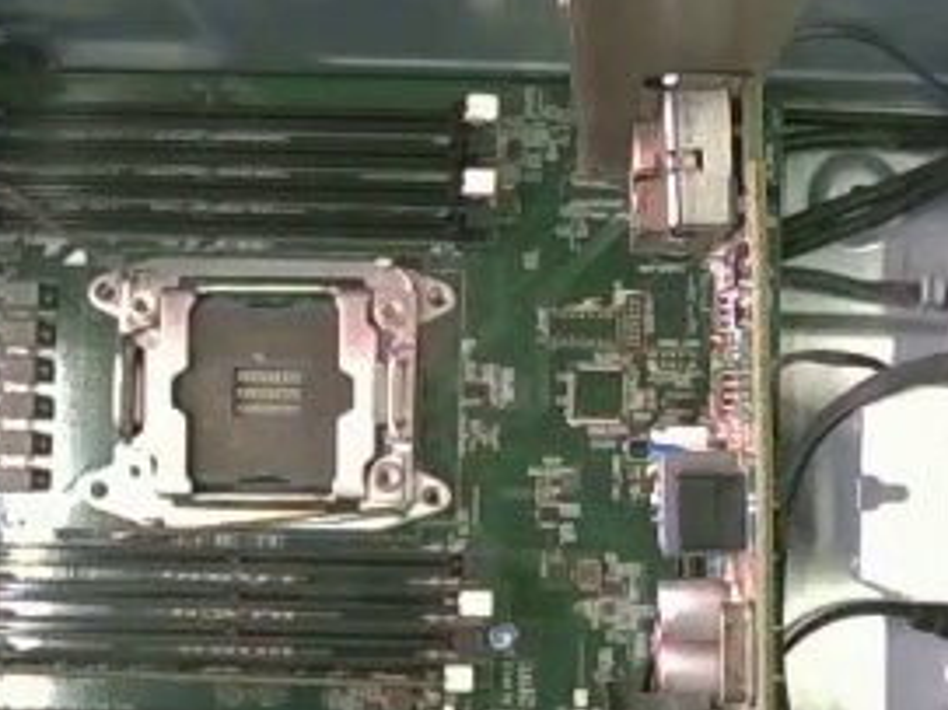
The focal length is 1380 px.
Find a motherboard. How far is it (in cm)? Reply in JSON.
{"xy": [243, 456], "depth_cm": 38.4}
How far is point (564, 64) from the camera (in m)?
0.386
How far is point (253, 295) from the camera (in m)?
0.386
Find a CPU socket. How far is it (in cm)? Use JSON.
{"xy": [264, 379], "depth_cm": 38.5}
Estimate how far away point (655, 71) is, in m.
0.140
